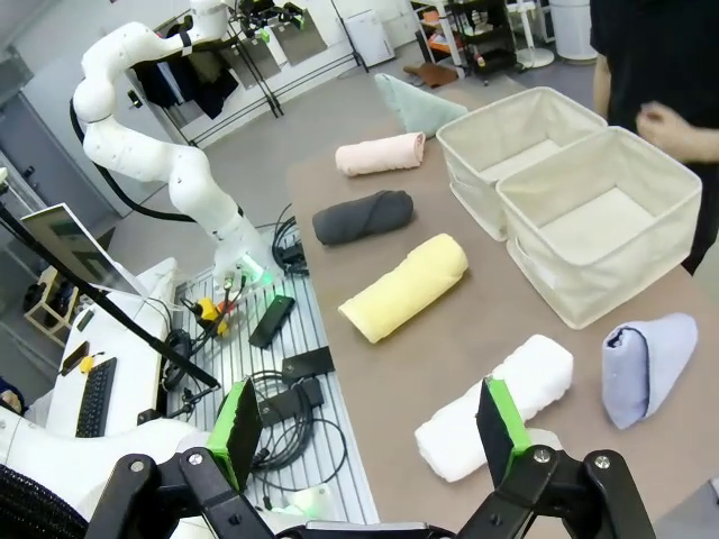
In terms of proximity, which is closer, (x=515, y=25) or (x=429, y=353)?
(x=429, y=353)

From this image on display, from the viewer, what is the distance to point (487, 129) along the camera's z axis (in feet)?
2.57

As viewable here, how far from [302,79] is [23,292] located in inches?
135.86

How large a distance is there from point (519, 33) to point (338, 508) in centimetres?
341.9

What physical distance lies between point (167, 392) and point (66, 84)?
3969mm

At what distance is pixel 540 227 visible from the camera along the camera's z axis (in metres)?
0.69

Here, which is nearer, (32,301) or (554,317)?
(554,317)

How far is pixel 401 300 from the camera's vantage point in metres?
0.64

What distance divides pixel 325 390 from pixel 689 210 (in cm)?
74.1

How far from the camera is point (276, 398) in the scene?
844 millimetres

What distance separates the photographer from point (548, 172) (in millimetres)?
615

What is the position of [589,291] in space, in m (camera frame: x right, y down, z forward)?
(0.306, 0.018, 0.488)

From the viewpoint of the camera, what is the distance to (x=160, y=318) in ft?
3.64

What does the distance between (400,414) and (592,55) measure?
328.8 cm

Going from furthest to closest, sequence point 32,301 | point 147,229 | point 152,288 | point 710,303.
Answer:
point 147,229 → point 32,301 → point 152,288 → point 710,303

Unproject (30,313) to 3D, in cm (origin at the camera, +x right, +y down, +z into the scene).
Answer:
(-232.4, 25.1, 220.4)

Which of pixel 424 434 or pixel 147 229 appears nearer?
pixel 424 434

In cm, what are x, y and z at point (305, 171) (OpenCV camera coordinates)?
(-16.1, -31.1, 115.2)

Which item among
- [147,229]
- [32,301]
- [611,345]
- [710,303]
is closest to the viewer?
[611,345]

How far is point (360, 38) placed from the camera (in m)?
3.63

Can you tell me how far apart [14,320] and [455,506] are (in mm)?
2996

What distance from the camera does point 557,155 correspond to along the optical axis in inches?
23.52

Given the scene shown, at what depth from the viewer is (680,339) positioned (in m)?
0.39
